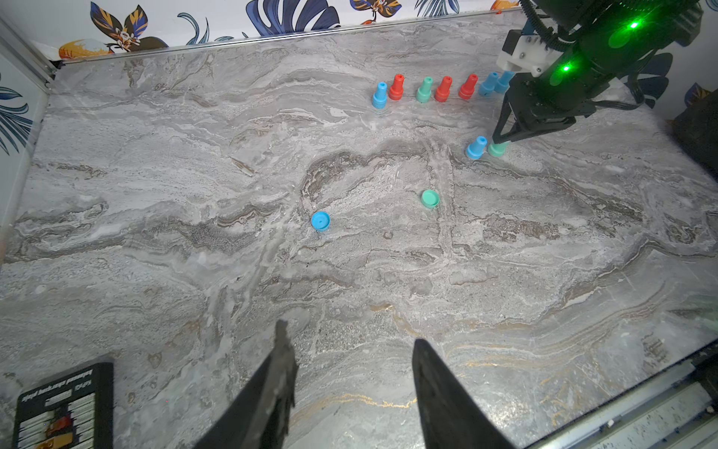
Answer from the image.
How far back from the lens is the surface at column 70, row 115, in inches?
16.2 inches
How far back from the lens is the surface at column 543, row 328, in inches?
12.3 inches
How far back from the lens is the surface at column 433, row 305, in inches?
12.5 inches
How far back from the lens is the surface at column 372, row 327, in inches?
11.8 inches
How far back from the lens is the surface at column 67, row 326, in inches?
11.0 inches
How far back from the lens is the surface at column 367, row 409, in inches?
10.4 inches
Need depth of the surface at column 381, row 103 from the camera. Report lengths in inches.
18.2 inches
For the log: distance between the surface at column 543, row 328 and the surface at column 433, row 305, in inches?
5.5 inches
